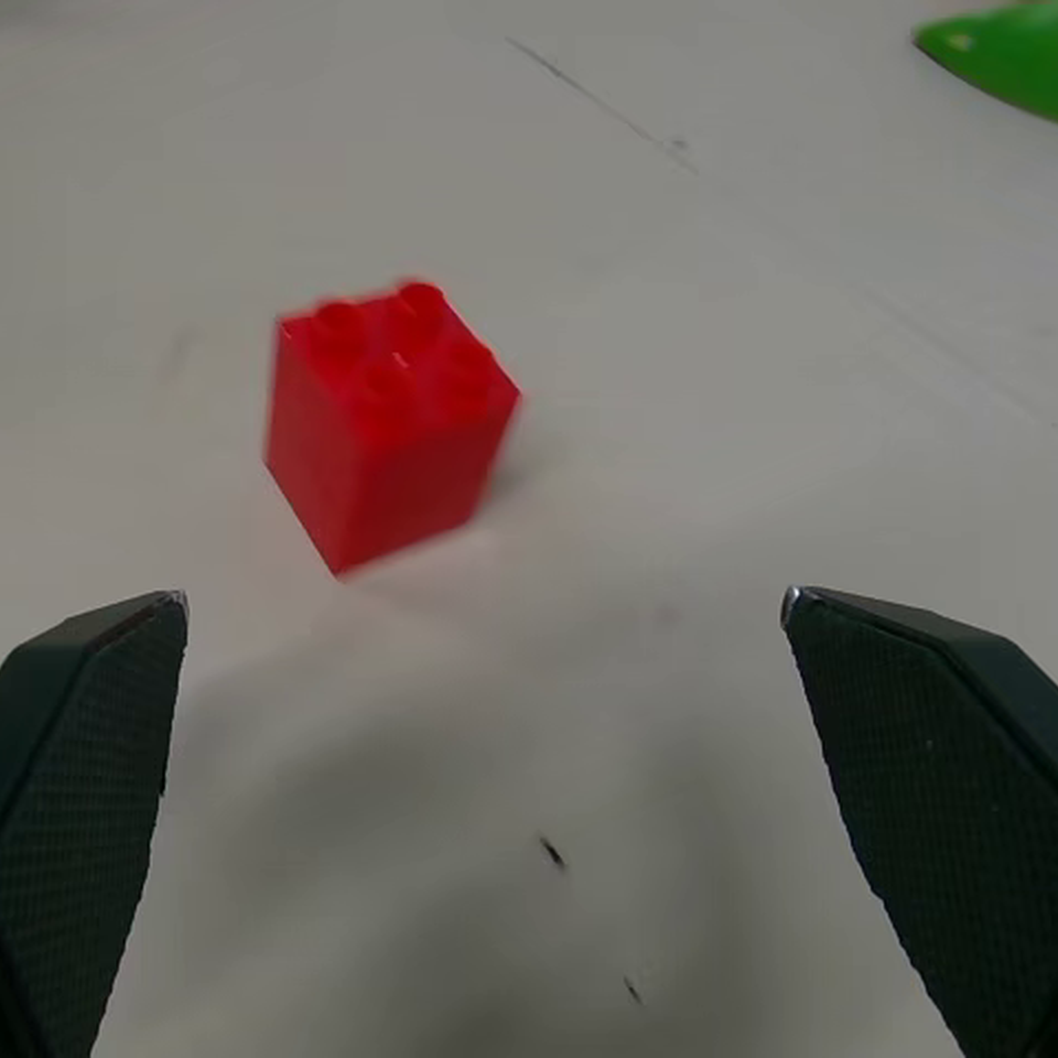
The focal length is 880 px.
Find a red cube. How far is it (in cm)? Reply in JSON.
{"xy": [384, 424], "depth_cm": 13.0}
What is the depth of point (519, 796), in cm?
13.3
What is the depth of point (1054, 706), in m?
0.069
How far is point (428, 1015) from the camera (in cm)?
10.9
